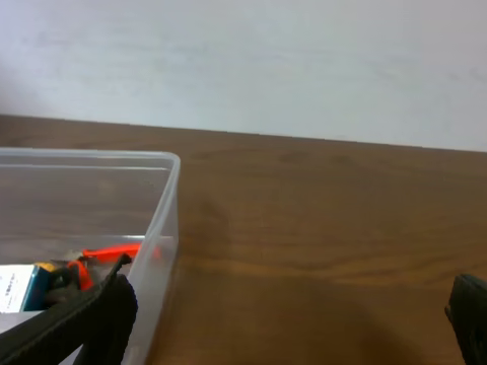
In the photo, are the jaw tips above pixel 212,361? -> yes
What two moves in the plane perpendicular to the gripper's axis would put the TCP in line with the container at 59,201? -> left 24 centimeters / down 9 centimeters
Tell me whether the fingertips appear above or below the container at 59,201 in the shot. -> below
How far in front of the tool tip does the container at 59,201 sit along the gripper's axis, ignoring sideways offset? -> 22 centimeters
